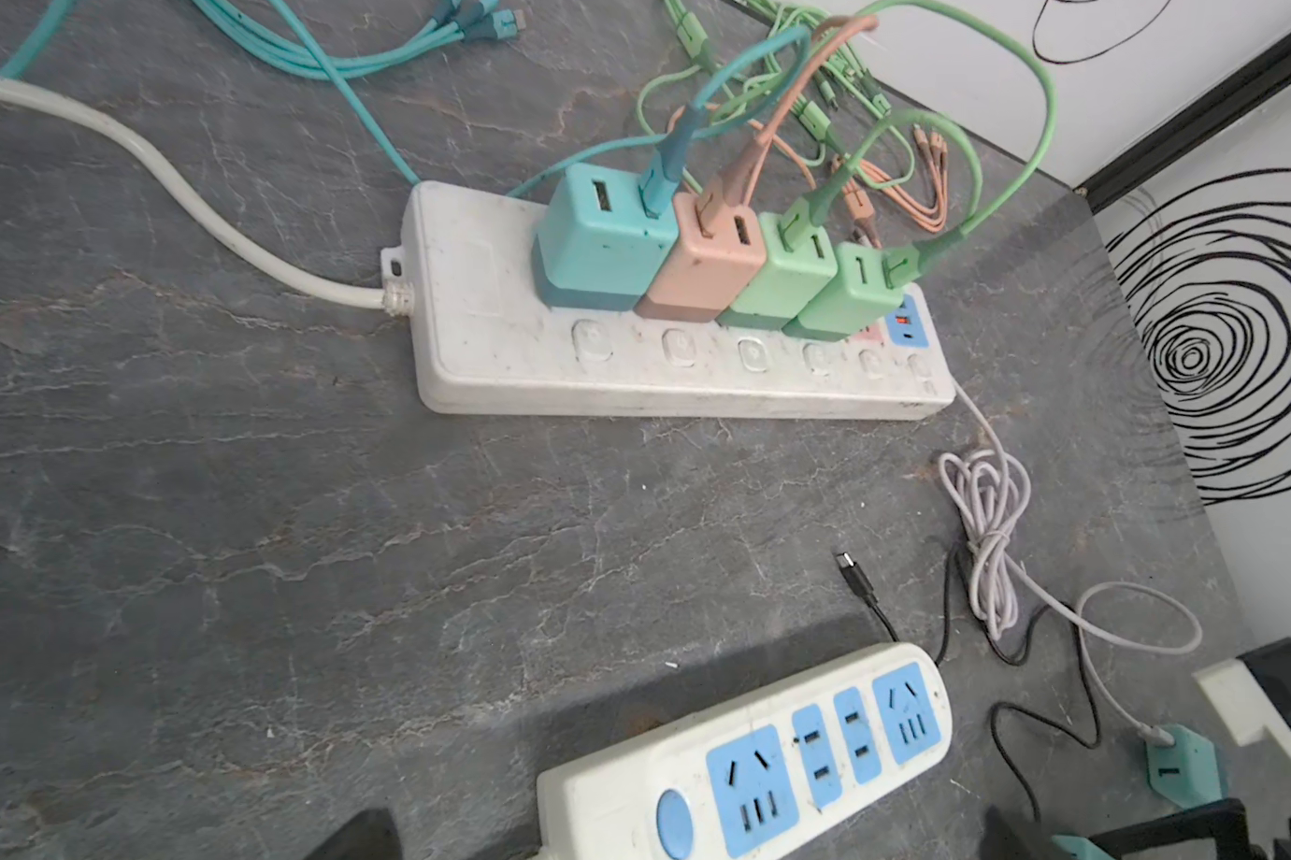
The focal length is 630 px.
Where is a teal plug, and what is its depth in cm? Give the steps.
Location: (600, 242)
Endpoints: (573, 306), (634, 175)
Size in the image = √((634 − 573)² + (306 − 175)²) = 145 px
Actual size ≈ 5.0 cm
Distance = focal length × actual size / size in the image = 630 × 5.0 / 145 = 21.7 cm
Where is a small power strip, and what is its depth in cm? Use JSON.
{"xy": [669, 814], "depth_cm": 20.7}
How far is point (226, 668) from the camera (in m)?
0.182
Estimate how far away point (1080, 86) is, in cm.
61.4
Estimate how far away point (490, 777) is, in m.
0.209
